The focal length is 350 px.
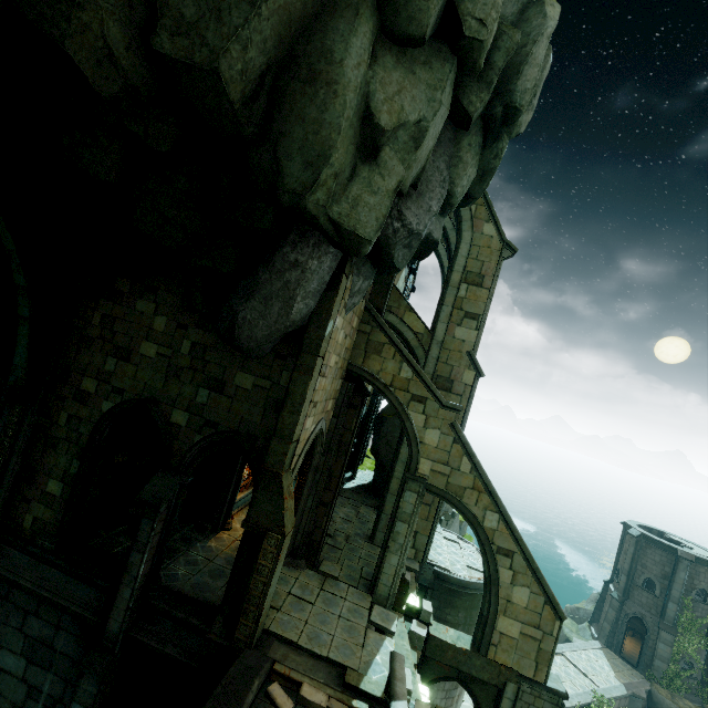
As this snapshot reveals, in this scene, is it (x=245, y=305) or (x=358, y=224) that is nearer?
(x=358, y=224)

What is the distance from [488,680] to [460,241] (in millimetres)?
17529

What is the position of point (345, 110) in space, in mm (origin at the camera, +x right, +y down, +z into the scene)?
(-181, -5335, 7742)

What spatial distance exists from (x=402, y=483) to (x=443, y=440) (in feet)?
7.21

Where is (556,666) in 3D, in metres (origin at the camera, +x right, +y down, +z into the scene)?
(14.35, 22.10, 25.03)

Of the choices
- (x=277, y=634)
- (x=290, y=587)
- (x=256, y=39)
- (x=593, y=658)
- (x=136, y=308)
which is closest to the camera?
(x=256, y=39)

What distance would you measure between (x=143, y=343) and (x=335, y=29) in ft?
31.0

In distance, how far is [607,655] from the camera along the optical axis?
1105 inches

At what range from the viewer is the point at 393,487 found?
1698 cm

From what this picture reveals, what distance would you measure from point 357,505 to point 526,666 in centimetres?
1099

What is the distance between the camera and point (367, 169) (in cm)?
855

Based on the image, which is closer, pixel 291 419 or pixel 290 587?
pixel 291 419

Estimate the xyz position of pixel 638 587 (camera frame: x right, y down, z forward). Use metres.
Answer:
(23.17, 19.03, 28.80)

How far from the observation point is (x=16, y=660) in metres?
10.3

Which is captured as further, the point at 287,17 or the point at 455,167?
the point at 455,167

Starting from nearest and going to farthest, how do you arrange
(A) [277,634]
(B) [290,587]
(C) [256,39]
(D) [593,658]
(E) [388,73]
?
(C) [256,39]
(E) [388,73]
(A) [277,634]
(B) [290,587]
(D) [593,658]

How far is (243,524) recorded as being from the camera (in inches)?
373

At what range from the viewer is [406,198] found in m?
10.1

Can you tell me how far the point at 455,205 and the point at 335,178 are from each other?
209 inches

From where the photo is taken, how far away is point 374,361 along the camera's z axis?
1352 cm

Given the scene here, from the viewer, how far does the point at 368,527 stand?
735 inches

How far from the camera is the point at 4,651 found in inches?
410

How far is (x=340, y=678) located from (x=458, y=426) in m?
7.95
